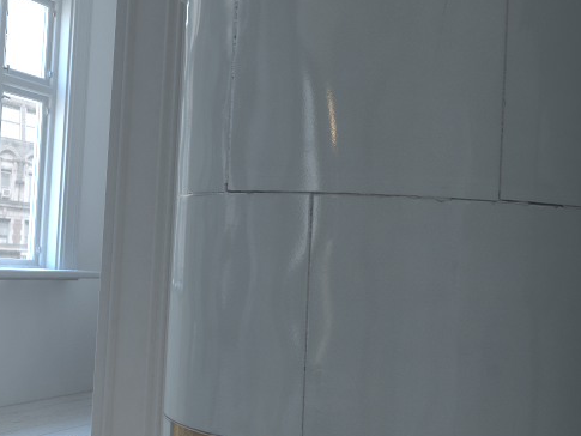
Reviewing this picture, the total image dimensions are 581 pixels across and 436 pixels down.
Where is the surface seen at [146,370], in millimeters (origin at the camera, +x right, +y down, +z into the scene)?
(-274, 292, 2031)

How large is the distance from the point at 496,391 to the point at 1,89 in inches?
193

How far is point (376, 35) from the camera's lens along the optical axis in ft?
4.24

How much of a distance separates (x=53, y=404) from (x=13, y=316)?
546mm

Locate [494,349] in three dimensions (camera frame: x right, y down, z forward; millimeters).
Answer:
(244, 157, 1274)

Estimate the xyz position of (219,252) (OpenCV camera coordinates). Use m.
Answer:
(-0.09, 0.04, 1.39)

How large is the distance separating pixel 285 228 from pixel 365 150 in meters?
0.14

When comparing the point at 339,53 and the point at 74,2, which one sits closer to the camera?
the point at 339,53

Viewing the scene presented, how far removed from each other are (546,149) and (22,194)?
5063mm

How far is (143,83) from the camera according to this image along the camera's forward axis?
2073mm

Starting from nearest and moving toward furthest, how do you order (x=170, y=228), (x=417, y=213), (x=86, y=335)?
1. (x=417, y=213)
2. (x=170, y=228)
3. (x=86, y=335)

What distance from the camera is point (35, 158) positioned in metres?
6.13

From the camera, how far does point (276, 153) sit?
134 centimetres

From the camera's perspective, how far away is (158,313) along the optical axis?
2.03 meters

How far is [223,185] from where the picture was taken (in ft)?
4.59

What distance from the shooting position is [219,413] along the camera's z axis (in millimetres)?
1371

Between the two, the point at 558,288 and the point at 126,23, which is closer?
the point at 558,288

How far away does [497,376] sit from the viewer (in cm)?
127

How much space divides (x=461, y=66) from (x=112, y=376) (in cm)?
107

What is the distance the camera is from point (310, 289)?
1.30 m

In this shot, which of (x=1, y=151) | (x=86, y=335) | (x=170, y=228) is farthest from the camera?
(x=86, y=335)

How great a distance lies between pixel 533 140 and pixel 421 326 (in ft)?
0.87

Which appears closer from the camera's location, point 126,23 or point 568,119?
point 568,119
